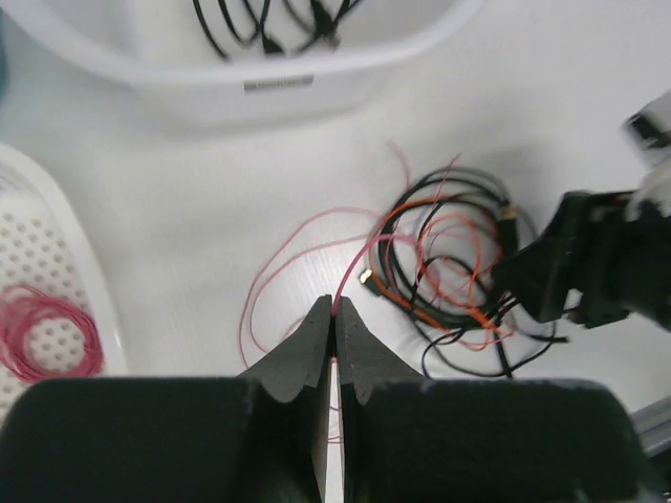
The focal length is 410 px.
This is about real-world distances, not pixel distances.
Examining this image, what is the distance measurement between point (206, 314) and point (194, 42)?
235 mm

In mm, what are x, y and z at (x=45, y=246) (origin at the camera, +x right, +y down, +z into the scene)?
(-236, -9, 328)

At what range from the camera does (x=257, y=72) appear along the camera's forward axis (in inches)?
9.19

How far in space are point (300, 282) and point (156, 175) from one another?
0.152m

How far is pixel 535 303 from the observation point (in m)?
0.316

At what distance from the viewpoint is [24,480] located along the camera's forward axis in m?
0.029

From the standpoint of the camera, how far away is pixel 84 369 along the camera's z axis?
0.324 meters

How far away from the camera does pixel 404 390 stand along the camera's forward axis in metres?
0.033

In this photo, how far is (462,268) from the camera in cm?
38.8

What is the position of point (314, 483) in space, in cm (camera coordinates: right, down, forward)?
(-0.4, 4.0, 7.2)

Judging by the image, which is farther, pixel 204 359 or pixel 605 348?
pixel 605 348

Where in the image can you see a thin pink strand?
(350, 268)

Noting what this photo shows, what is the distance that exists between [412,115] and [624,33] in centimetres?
25.6

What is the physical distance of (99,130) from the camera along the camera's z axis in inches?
13.44

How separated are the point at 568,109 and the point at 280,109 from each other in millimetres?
294

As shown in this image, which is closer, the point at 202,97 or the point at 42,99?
the point at 202,97

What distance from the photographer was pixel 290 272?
0.363 meters

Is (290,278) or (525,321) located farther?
(525,321)
